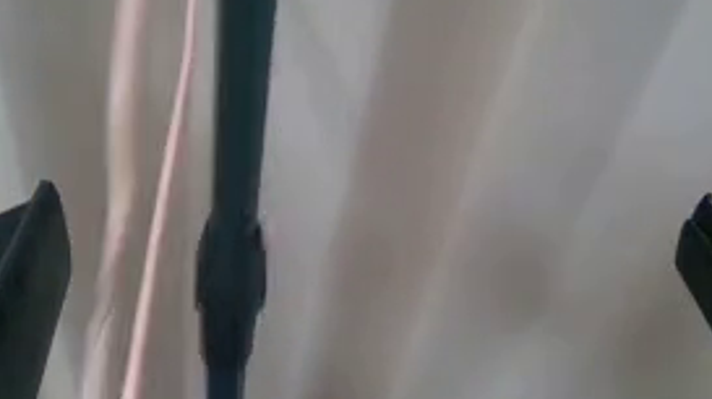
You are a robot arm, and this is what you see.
Question: Checking: how far is point column 110, row 212 from my camera right now?
Answer: 68.2cm

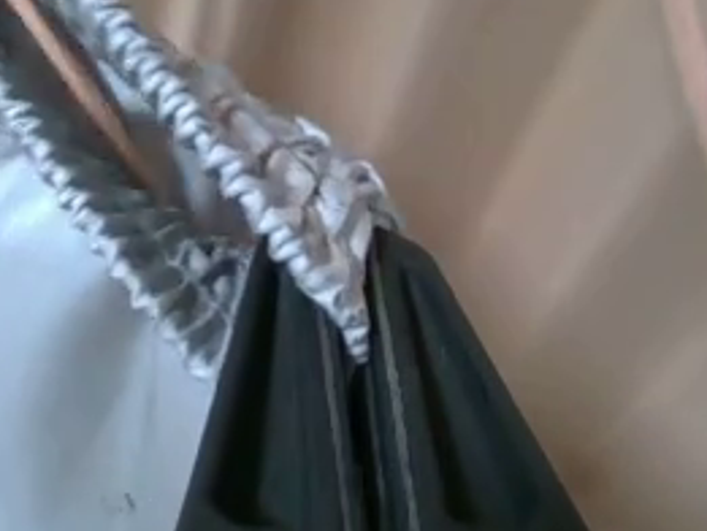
Question: Checking: how far is point column 602, row 423 from my camera right now?
Answer: 76.1cm

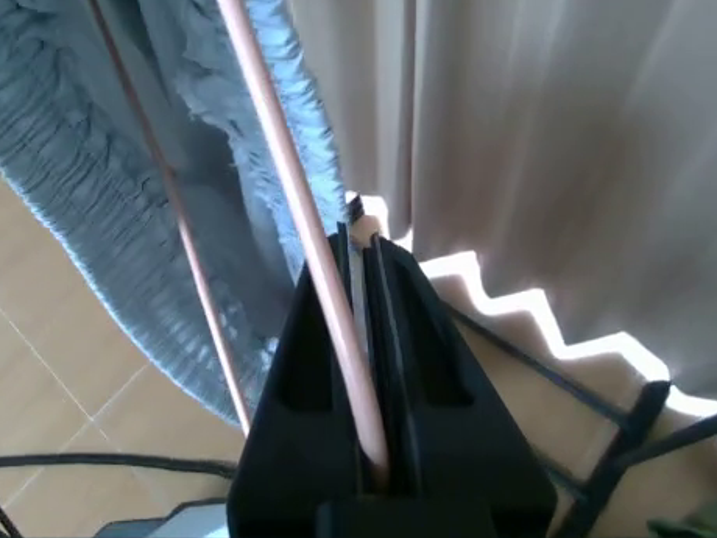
Question: Checking: how far is point column 162, row 396 from my camera right now?
Answer: 106.5cm

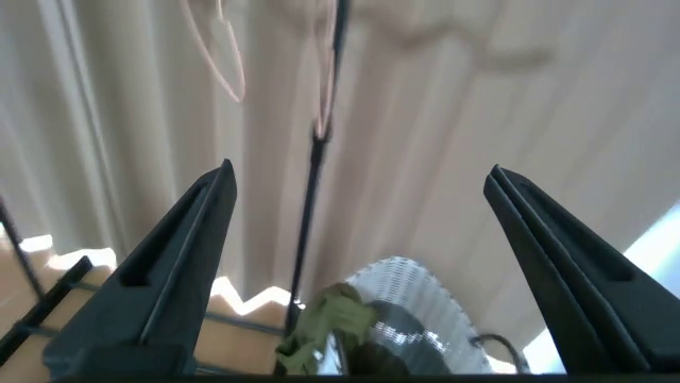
Question: Checking: how far is point column 164, row 33 from my camera right now?
Answer: 68.0cm

